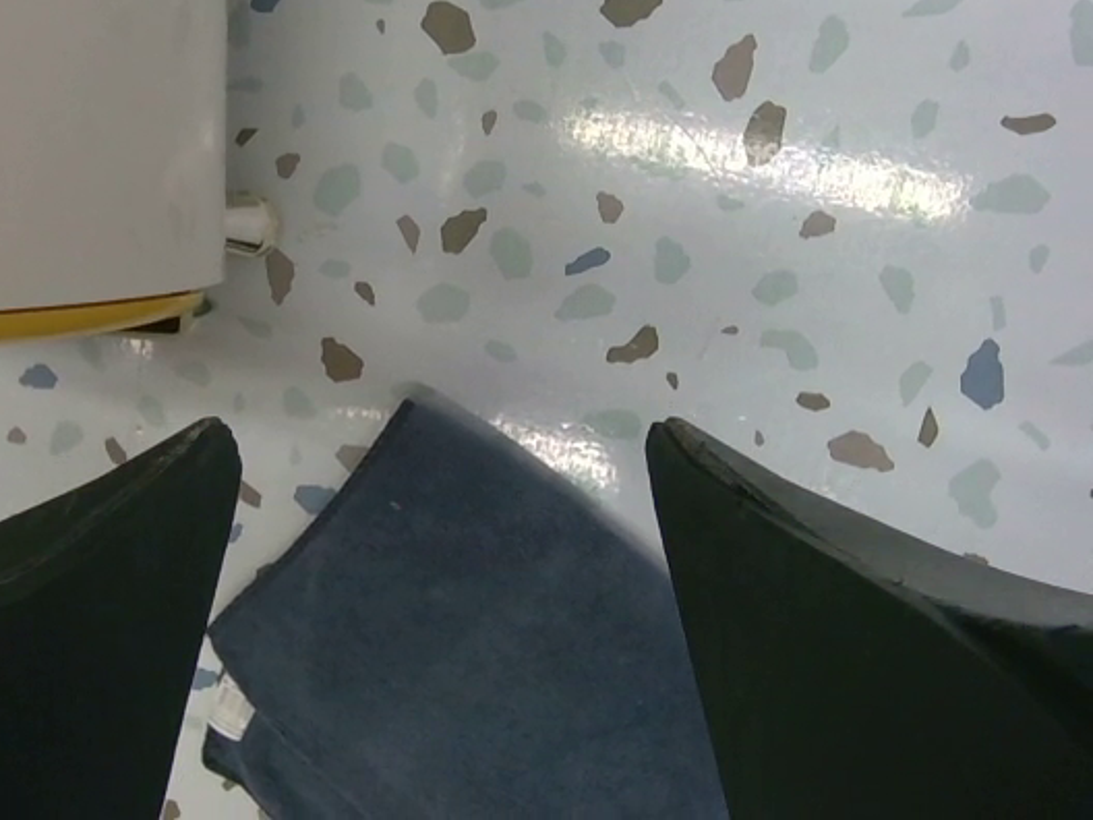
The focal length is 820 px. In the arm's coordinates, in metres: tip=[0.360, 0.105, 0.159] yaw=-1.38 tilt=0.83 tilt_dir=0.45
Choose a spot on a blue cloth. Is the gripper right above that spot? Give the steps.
Blue cloth: at (460, 653)
Where the gripper would land: (553, 353)
Error right in the image ≈ -0.033 m
Error up in the image ≈ -0.113 m
Image right, in the arm's axes = (cos(yaw), sin(yaw)) = (cos(-1.38), sin(-1.38)) = (0.190, -0.982)
Image up, in the arm's axes = (-sin(yaw), cos(yaw)) = (0.982, 0.190)
Move = error right × image right + error up × image up = -0.033 × (0.190, -0.982) + (-0.113) × (0.982, 0.190) = (-0.117, 0.011) m
New position = tip + move = (0.360, 0.105) + (-0.117, 0.011) = (0.243, 0.116) m
Length of the move = √((-0.117)² + 0.011²) = 0.118 m
Lined up (within 0.02 m)? 0.118 ≥ 0.02, so no
